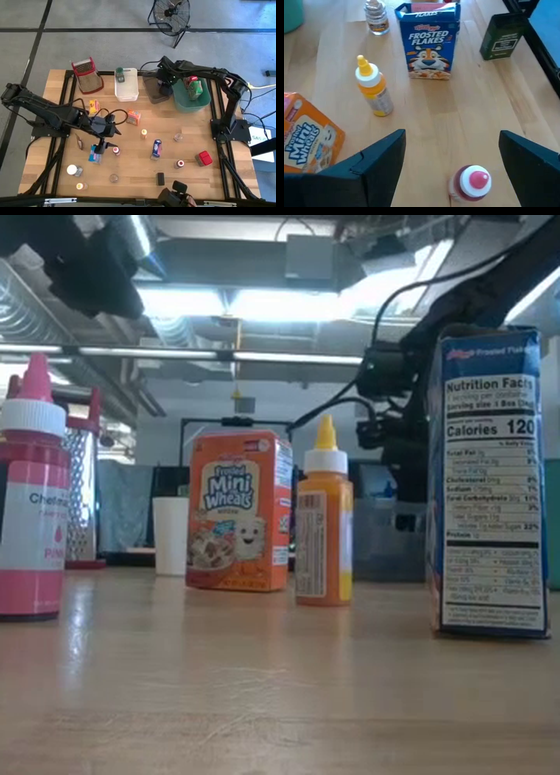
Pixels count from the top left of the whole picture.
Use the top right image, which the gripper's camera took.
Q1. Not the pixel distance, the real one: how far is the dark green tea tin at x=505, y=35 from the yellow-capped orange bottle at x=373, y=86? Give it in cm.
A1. roughly 23.1 centimetres

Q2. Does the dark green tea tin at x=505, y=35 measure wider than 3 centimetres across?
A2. yes

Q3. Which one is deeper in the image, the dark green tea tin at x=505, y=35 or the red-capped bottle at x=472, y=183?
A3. the dark green tea tin

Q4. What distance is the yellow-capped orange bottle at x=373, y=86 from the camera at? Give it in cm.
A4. roughly 22.7 centimetres

